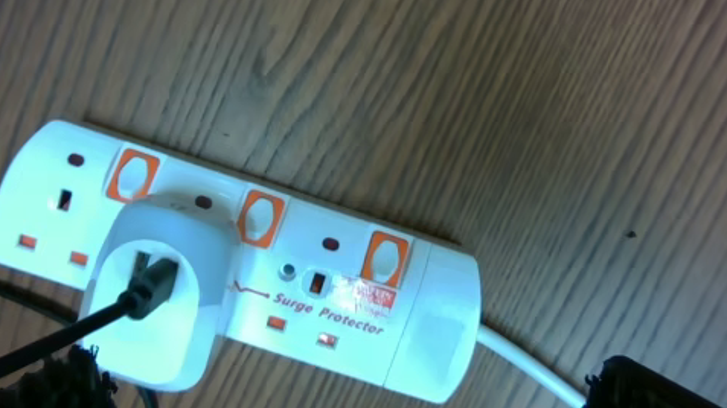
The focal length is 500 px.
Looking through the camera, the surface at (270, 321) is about 205 mm away.
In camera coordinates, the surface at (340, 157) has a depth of 223 mm.
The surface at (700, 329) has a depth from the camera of 234 mm.
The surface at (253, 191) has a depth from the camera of 205 mm.
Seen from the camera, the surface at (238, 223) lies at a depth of 200 mm.
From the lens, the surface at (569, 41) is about 217 mm away.
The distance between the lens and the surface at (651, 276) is 231 mm.
